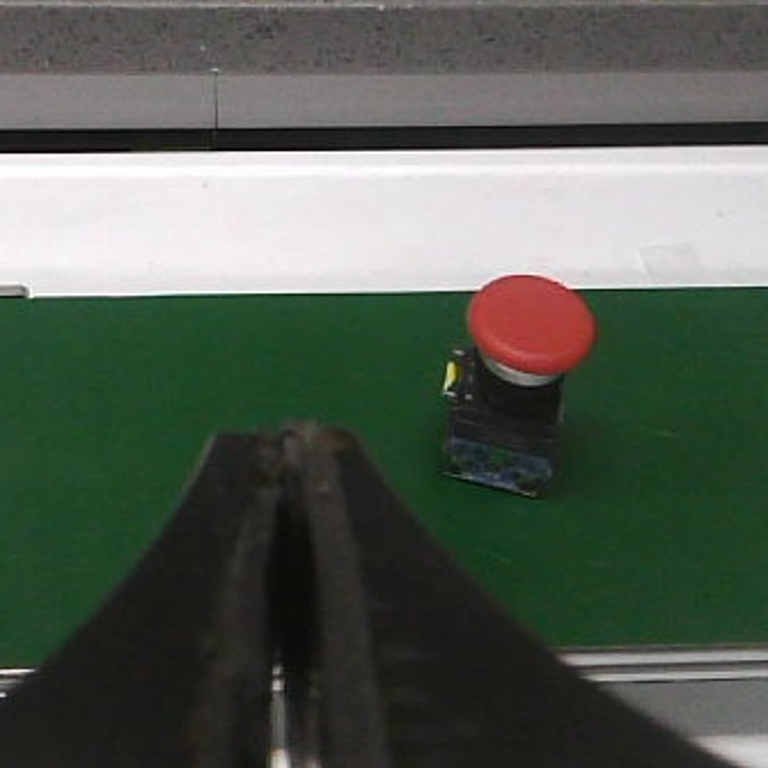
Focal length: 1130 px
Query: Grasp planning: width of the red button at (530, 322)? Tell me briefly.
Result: The red button at (530, 322) is roughly 4.0 cm across.
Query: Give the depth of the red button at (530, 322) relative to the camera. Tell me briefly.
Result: The estimated depth of the red button at (530, 322) from the camera is 35.9 cm.
